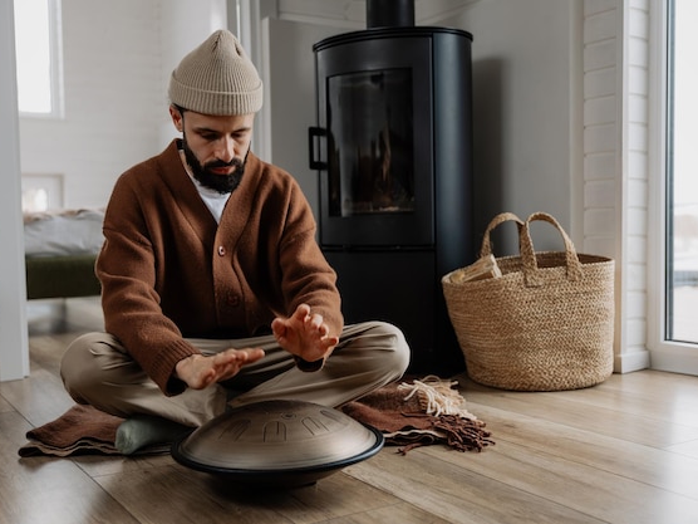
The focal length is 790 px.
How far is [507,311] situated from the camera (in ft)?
7.69

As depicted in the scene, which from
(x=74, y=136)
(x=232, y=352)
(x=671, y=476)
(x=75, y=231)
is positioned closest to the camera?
(x=232, y=352)

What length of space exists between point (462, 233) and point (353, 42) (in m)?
0.75

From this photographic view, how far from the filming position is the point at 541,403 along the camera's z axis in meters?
2.20

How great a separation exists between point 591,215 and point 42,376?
1947 millimetres

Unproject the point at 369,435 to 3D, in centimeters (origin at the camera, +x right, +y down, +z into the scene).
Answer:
(4, 32, 148)

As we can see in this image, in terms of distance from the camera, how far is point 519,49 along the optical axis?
2.83 metres

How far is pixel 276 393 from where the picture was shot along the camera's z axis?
183 cm

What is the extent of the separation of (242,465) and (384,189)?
154 centimetres

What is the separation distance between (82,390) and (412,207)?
4.39ft

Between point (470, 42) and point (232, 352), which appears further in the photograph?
point (470, 42)

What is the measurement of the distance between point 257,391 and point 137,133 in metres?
6.04

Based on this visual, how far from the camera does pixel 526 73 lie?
2.81m

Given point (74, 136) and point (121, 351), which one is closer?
point (121, 351)

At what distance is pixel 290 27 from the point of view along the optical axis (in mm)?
3215

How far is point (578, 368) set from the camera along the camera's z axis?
93.5 inches

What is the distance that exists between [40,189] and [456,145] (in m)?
5.33

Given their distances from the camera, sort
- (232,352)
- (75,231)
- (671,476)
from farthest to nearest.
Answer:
(75,231) → (671,476) → (232,352)

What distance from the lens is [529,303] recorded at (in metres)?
2.34

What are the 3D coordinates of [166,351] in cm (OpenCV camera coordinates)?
(-34, 17, 148)

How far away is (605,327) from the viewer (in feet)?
7.93

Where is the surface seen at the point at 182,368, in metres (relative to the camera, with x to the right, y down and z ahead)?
(-0.30, 0.19, 1.41)

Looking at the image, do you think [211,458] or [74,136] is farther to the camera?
[74,136]
